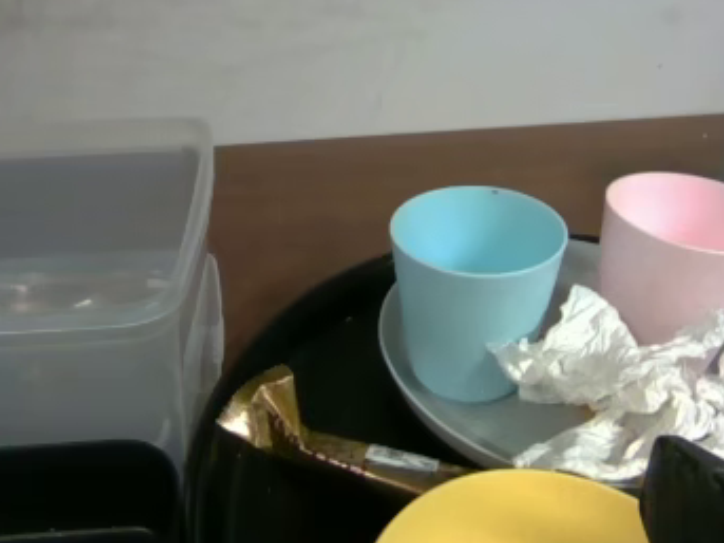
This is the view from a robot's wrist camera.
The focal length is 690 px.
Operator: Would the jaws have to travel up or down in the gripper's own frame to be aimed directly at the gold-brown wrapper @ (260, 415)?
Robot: You'd move down.
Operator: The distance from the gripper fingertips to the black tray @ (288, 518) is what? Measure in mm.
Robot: 206 millimeters from the fingertips.
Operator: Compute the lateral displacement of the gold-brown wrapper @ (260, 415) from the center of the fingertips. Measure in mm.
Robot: That's 24 millimeters to the left.
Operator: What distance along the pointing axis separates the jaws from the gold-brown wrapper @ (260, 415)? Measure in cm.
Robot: That'd be 17 centimeters.
